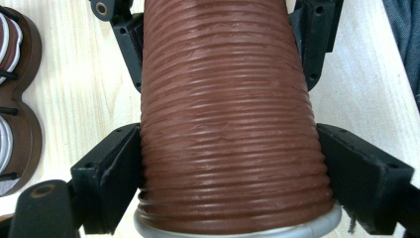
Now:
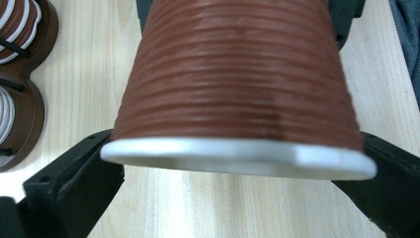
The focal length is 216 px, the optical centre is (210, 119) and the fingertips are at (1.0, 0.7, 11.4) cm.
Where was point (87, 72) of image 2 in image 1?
[77, 88]
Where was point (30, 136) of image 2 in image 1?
[31, 158]
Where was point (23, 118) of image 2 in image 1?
[21, 141]
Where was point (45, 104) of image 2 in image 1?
[40, 124]
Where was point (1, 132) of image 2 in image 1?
[2, 158]
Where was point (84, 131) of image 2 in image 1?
[82, 147]
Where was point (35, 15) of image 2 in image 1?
[15, 36]
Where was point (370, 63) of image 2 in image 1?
[361, 49]
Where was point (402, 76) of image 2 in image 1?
[394, 60]
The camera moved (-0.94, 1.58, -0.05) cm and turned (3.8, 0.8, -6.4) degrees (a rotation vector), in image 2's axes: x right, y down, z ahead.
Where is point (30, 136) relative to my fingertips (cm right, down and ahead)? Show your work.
Match in image 1: (31, 158)
Lens distortion: small
Corrected for the turn = (31, 158) rotated by (-3.8, -0.8, 6.4) degrees = (20, 153)
Shift in y = 153 - 136 = 17 px
Pixels from centre = 153 - 119 = 34 px
Depth = (focal length * move down - pixels from centre * move ahead) / shift = (216 * 1.58 - 34 * (-0.05)) / 17 = (341.28 - (-1.7)) / 17 = 342.98 / 17 = 20.2 cm
Right of the camera: about -17.1 cm
Down from the camera: about 1.6 cm
Offset = (right, down, depth) - fingertips = (-17.1, 1.6, 20.2) - (1.0, 0.7, 11.4) = (-18.1, 0.9, 8.8) cm
Between the fingers? no
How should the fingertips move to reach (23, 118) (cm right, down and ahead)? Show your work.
Match in image 1: (21, 141)
Lens distortion: small
Corrected for the turn = (21, 141) rotated by (-3.8, -0.8, 6.4) degrees = (12, 134)
Shift in y = 134 - 118 = 16 px
Pixels from centre = 134 - 119 = 15 px
Depth = (focal length * move down - pixels from centre * move ahead) / shift = (216 * 1.58 - 15 * (-0.05)) / 16 = (341.28 - (-0.75)) / 16 = 342.03 / 16 = 21.4 cm
Right of the camera: about -18.8 cm
Down from the camera: about -0.1 cm
Offset = (right, down, depth) - fingertips = (-18.8, -0.1, 21.4) - (1.0, 0.7, 11.4) = (-19.8, -0.8, 10.0) cm
Between the fingers? no
